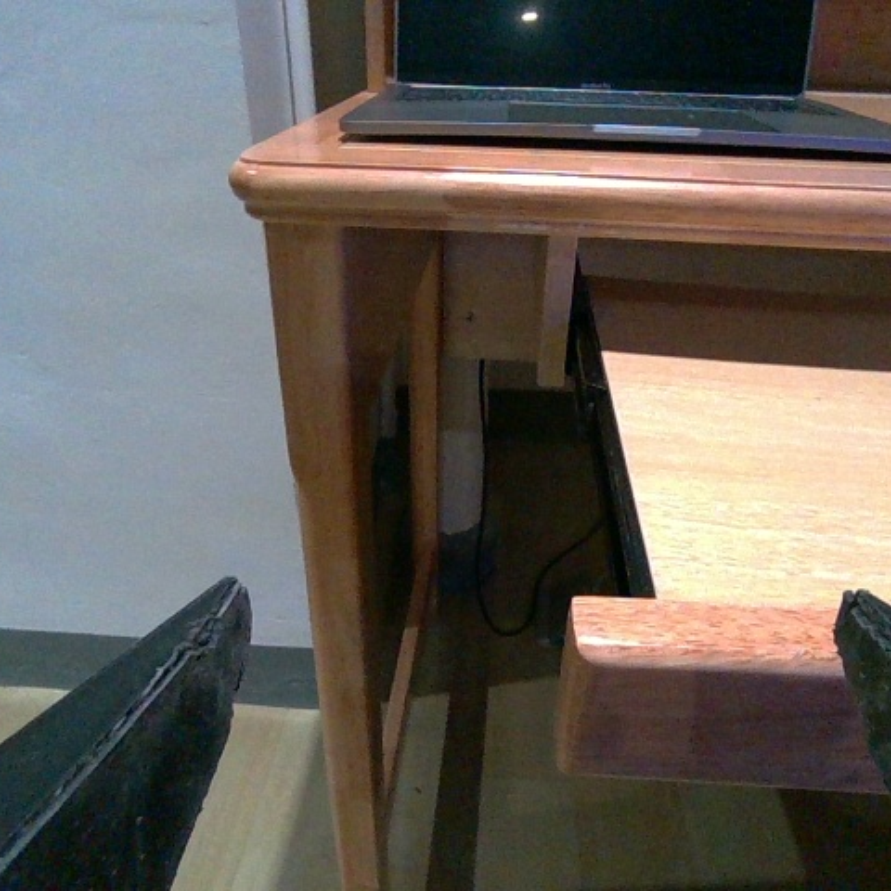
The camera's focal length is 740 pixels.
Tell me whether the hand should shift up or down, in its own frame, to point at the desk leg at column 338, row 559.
Down.
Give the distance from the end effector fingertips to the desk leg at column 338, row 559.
Approximately 14.3 inches.
